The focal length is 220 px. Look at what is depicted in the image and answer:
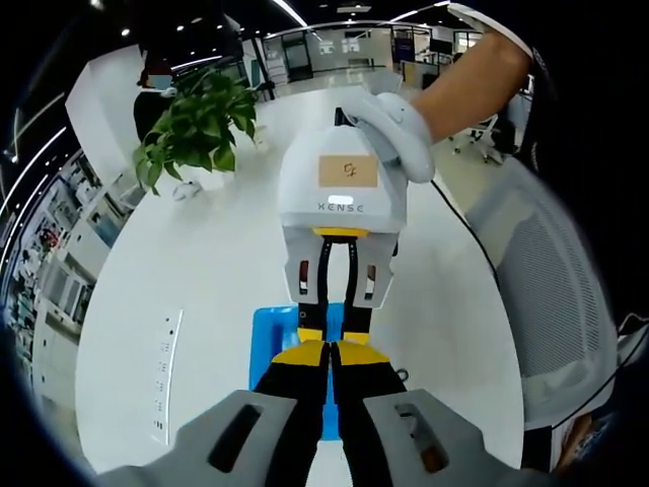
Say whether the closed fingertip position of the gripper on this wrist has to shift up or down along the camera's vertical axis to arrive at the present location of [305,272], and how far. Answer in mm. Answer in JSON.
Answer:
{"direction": "up", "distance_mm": 37}

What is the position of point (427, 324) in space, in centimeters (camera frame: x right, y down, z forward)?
(13.9, 11.3, 26.8)

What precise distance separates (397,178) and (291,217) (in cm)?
5.9

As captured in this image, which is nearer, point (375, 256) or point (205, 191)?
point (375, 256)

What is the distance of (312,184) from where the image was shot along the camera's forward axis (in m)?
0.092

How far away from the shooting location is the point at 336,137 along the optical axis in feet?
0.310

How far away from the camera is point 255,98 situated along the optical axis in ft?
1.509

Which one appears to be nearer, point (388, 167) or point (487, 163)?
point (388, 167)

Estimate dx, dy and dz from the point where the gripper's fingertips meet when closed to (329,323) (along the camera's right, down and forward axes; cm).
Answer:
(-0.4, 5.2, 17.1)

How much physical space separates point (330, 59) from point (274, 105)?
4.635m

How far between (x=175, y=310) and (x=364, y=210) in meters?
0.431

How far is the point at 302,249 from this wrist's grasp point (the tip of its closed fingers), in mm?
75

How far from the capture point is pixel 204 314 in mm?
326

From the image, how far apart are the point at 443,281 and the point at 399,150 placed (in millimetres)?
280

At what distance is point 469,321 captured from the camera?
255 millimetres

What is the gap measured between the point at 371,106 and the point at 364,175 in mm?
36

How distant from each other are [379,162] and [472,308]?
29.4 cm

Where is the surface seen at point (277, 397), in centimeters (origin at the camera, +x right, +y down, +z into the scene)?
(-1.7, 4.9, 5.5)

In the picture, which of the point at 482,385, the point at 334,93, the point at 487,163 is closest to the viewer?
the point at 482,385

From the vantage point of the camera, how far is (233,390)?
239mm

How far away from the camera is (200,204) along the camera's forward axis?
0.548 meters

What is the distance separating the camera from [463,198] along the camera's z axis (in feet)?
4.667

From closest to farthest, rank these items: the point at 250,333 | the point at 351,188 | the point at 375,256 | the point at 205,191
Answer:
the point at 351,188 → the point at 375,256 → the point at 250,333 → the point at 205,191

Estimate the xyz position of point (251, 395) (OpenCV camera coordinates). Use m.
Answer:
(-0.025, 0.049, 0.054)

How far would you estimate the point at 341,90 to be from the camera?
1218 mm

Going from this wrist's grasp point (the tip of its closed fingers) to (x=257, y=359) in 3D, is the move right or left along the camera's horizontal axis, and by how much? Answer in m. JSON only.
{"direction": "left", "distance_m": 0.094}

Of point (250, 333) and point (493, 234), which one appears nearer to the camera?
point (250, 333)
